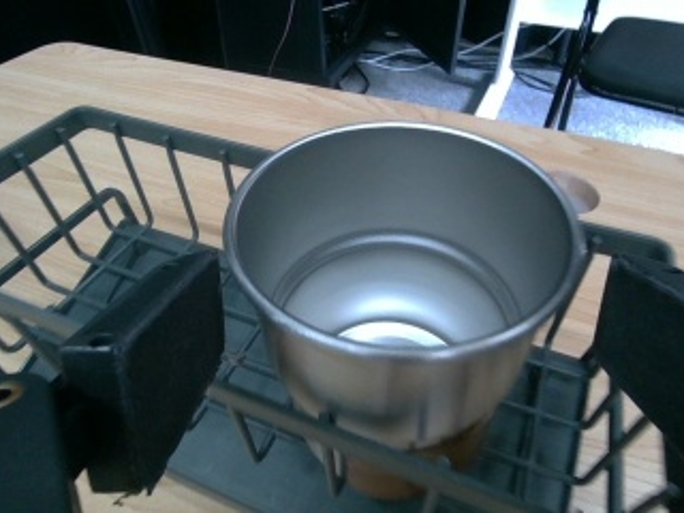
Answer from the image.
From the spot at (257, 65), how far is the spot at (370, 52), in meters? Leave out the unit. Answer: 0.687
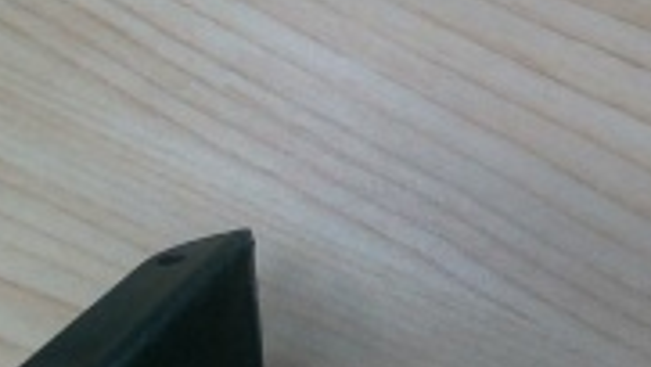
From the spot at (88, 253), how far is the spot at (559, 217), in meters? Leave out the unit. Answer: 0.068
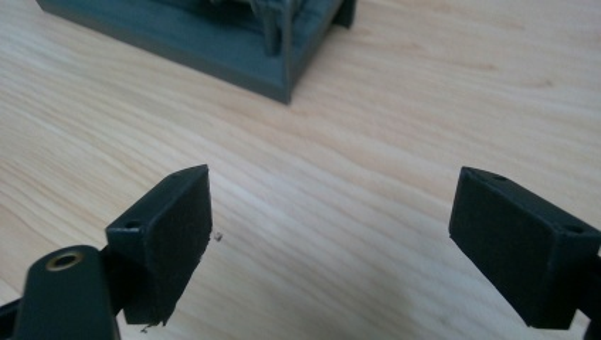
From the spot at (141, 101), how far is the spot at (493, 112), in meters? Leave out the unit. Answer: 0.206
